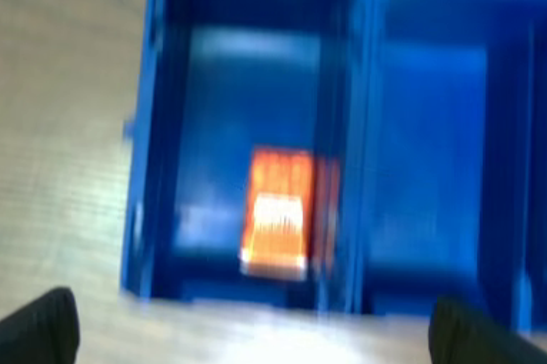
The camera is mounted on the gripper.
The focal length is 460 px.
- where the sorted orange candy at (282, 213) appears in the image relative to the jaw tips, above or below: Above
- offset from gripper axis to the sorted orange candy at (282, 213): Right 1.1 centimeters; down 7.0 centimeters
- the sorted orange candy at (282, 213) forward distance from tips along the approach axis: 14.2 centimeters
